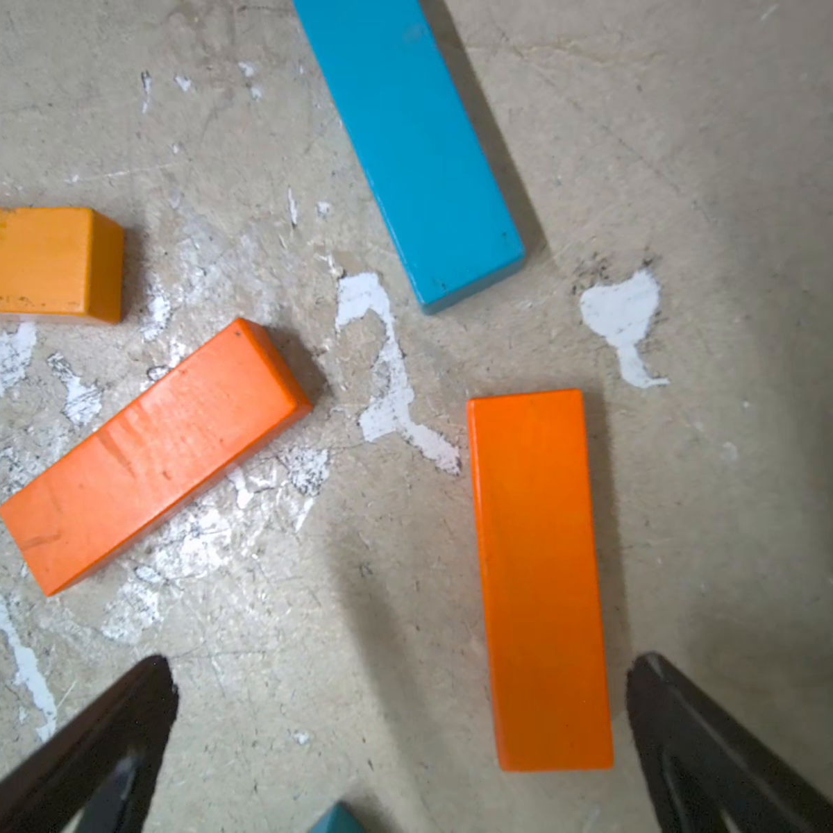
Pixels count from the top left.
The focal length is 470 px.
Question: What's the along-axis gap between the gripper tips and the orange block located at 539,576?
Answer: 2.6 cm

